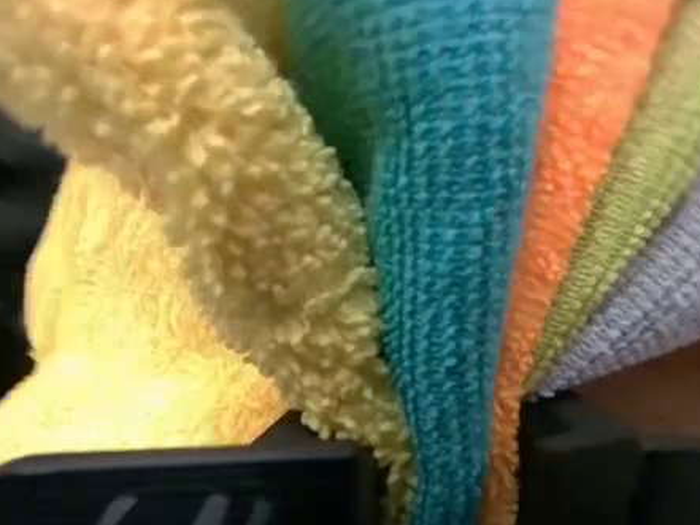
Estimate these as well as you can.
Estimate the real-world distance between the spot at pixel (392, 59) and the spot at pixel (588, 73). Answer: Approx. 2.8 cm.
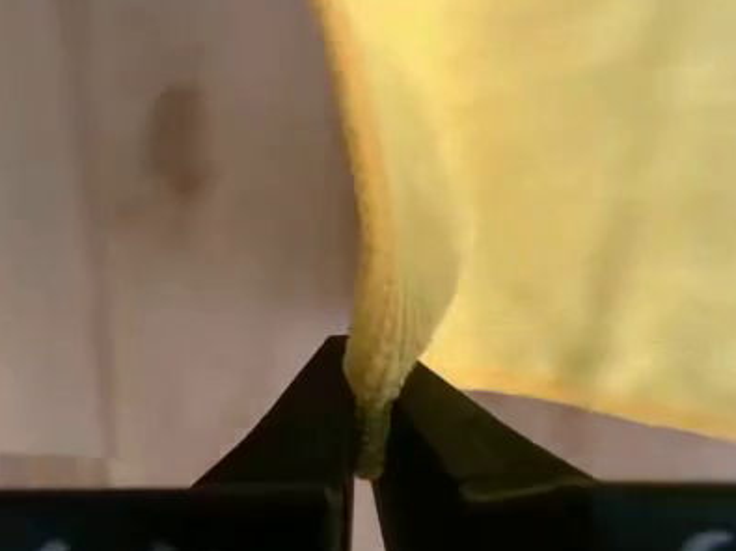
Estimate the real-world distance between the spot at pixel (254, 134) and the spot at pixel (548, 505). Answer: Approx. 14.3 cm.
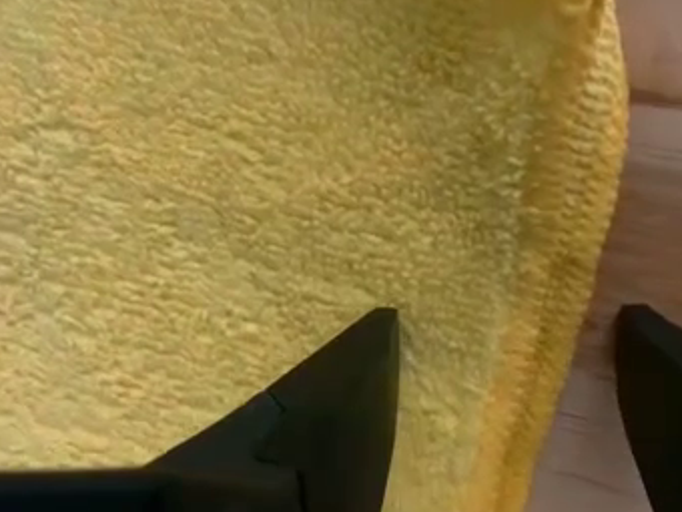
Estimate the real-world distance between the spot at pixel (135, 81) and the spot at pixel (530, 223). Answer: Approx. 7.0 cm.
